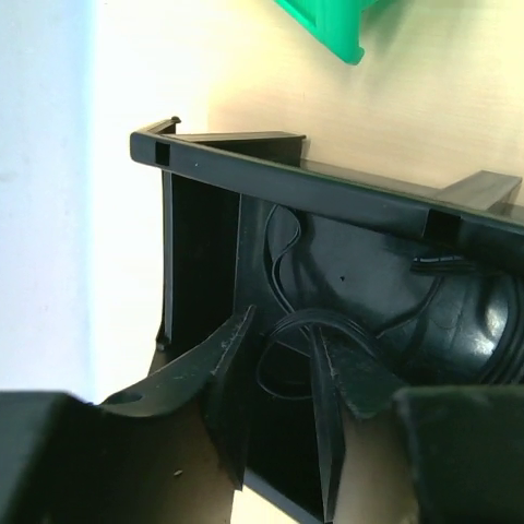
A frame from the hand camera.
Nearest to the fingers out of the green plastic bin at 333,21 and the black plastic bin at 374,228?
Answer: the black plastic bin
